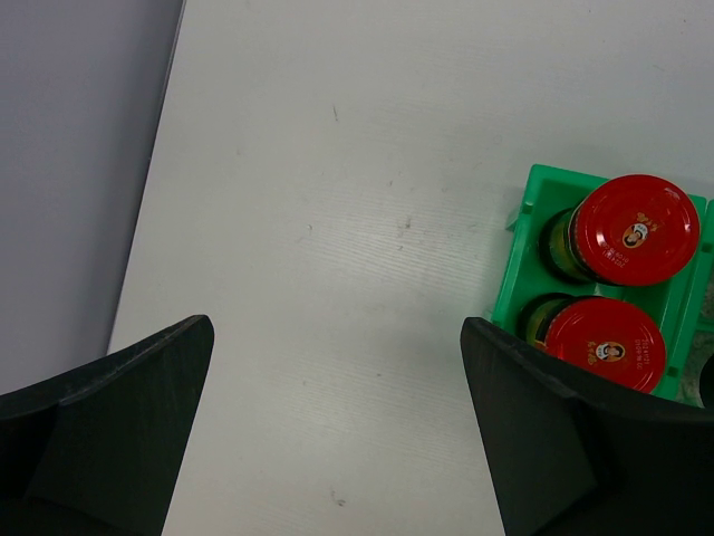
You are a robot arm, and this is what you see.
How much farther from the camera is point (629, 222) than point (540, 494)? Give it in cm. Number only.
16.4
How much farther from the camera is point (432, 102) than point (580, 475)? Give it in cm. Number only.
34.2
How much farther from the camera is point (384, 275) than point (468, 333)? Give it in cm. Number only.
27.6
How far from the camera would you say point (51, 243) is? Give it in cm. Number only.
41.7
